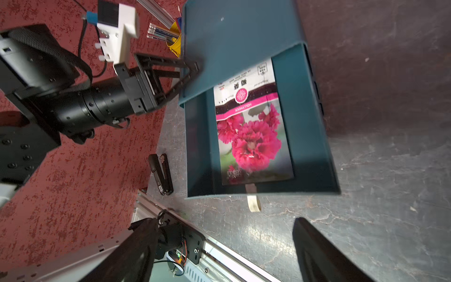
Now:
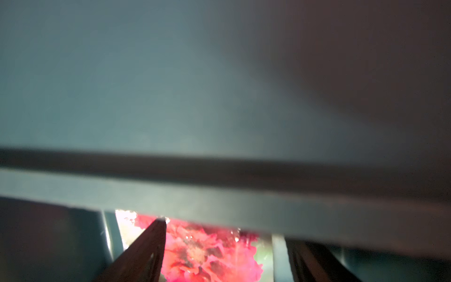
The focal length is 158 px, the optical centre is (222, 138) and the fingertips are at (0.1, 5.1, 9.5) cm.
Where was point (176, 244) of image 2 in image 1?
[242, 143]
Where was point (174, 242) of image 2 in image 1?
[241, 143]
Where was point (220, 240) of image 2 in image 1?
[261, 133]
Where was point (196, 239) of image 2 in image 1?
[250, 137]
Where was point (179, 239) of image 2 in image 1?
[244, 140]
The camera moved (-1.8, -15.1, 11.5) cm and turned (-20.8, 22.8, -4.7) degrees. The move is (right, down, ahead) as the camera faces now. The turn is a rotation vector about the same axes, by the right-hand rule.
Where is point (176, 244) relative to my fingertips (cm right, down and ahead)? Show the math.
In image 1: (242, 143)
Lens distortion: small
Without the rotation = (242, 143) rotated by (20.8, -22.8, 4.7) degrees = (179, 81)
Shift in y = 81 - 244 = -163 px
Pixels from centre = 81 - 138 = -57 px
Depth = (focal length × move down - pixels from centre × move ahead) / shift = (158 × (-15.1) - (-57) × 11.5) / (-163) = (-2385.8 - (-655.5)) / (-163) = -1730.3 / (-163) = 10.6 cm
Right of the camera ≈ -3.1 cm
Down from the camera ≈ 6.6 cm
From the fingertips = (right, down, depth) - fingertips = (-3.1, 6.6, 10.6) - (0.1, 5.1, 9.5) = (-3.2, 1.5, 1.1) cm
Would closing now pinch that exact spot? no
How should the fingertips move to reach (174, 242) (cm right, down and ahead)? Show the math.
In image 1: (241, 143)
Lens distortion: small
Without the rotation = (241, 143) rotated by (20.8, -22.8, 4.7) degrees = (177, 81)
Shift in y = 81 - 242 = -161 px
Pixels from centre = 81 - 138 = -57 px
Depth = (focal length × move down - pixels from centre × move ahead) / shift = (158 × (-15.1) - (-57) × 11.5) / (-161) = (-2385.8 - (-655.5)) / (-161) = -1730.3 / (-161) = 10.7 cm
Right of the camera ≈ -3.3 cm
Down from the camera ≈ 6.6 cm
From the fingertips = (right, down, depth) - fingertips = (-3.3, 6.6, 10.7) - (0.1, 5.1, 9.5) = (-3.4, 1.5, 1.2) cm
Would closing now pinch that exact spot? no
